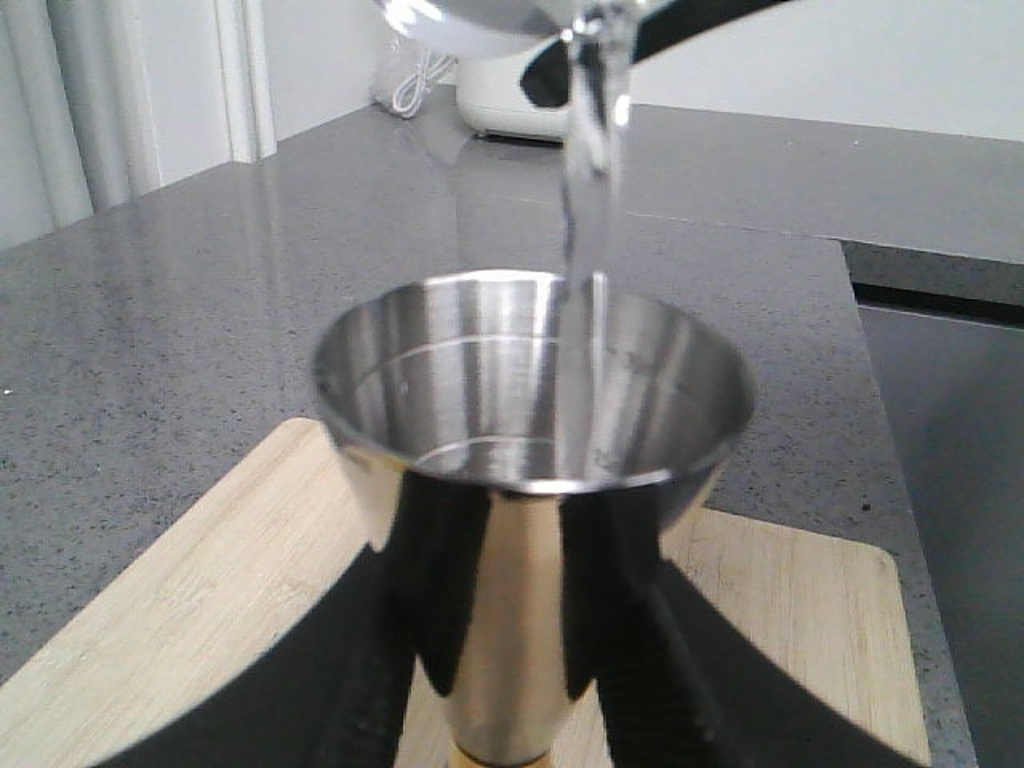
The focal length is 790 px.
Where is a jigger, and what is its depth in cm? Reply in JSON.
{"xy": [517, 564], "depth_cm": 6.9}
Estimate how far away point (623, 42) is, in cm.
9.4
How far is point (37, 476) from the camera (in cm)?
36.3
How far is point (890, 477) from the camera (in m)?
0.40
